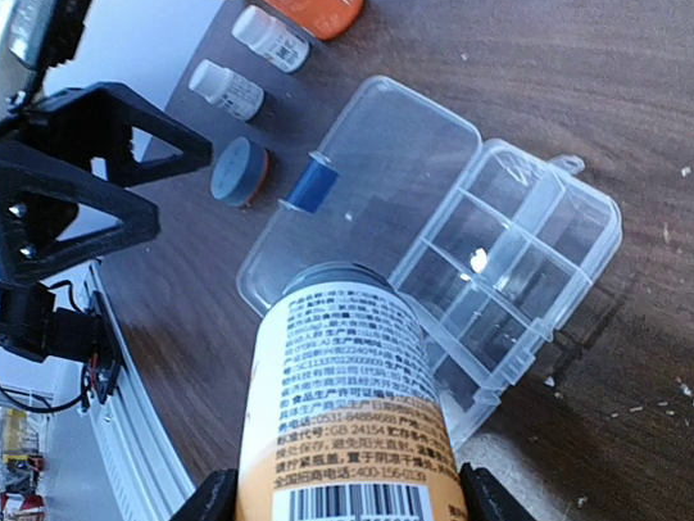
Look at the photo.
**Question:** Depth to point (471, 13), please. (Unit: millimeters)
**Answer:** 213 mm

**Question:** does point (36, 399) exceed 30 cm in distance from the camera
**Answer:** yep

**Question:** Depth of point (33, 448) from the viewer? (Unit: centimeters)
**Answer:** 65.3 cm

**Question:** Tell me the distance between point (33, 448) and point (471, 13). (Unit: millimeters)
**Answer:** 968 mm

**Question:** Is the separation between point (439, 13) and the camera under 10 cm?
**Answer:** nope

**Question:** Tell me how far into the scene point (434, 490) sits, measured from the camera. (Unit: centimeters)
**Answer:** 7.1 cm

